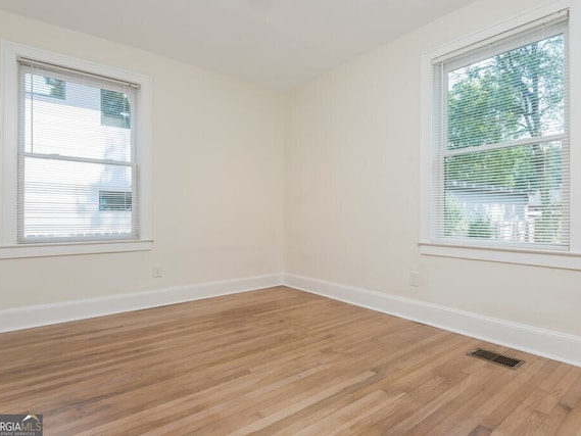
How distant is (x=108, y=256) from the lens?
134 inches

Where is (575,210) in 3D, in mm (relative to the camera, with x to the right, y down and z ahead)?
(1858, -47, 2127)

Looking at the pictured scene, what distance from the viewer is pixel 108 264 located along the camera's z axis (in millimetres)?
3408

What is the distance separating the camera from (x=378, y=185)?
343 centimetres

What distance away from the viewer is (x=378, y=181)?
3426mm

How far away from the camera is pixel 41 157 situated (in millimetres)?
3109

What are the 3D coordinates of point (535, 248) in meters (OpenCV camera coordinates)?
(1.74, 0.22, 2.33)

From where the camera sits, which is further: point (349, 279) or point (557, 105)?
point (349, 279)

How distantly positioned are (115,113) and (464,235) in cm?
353

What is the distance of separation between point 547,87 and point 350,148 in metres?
1.83

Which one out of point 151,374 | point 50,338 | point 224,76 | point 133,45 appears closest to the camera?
point 151,374

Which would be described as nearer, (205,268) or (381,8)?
(381,8)

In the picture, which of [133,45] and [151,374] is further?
[133,45]

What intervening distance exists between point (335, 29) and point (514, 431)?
3.20 m

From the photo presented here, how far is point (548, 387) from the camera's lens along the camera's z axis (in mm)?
1838

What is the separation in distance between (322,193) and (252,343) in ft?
6.90

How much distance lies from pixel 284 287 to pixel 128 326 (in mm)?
2023

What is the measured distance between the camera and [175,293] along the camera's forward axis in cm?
376

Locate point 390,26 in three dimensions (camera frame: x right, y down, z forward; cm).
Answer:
(91, -173, 301)

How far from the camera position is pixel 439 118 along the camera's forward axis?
296cm

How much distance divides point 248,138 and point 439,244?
2.68 meters

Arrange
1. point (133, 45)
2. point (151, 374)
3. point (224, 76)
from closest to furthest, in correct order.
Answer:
point (151, 374) < point (133, 45) < point (224, 76)

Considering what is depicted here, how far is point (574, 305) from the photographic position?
215cm
